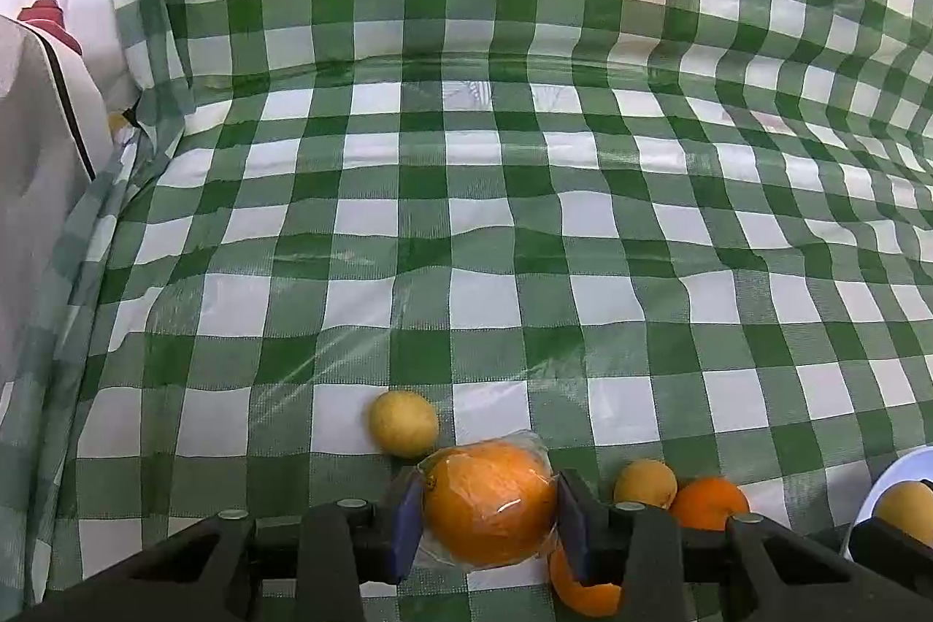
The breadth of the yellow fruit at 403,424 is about 29 millimetres.
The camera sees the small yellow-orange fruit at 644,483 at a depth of 209 millimetres.
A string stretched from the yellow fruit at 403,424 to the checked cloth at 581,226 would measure 152 millimetres.
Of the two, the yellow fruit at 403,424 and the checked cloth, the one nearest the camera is the yellow fruit.
